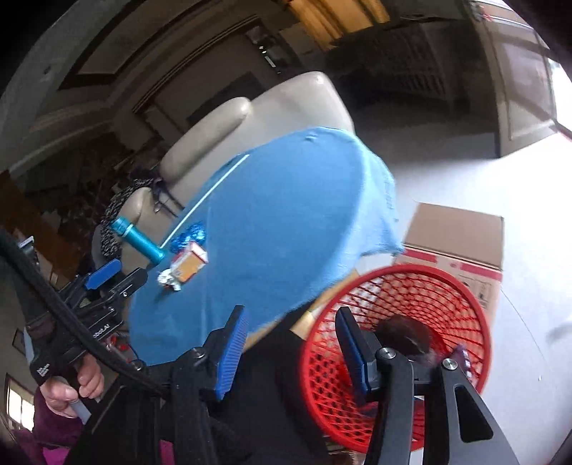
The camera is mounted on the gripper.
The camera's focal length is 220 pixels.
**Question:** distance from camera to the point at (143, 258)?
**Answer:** I'd estimate 1.147 meters.

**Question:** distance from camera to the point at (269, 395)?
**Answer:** I'd estimate 0.264 meters.

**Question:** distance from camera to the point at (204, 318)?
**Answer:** I'd estimate 0.354 meters.

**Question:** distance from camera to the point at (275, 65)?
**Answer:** I'd estimate 3.423 meters.

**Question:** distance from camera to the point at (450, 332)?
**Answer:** I'd estimate 0.244 meters.

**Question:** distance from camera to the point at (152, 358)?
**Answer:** I'd estimate 0.374 meters.

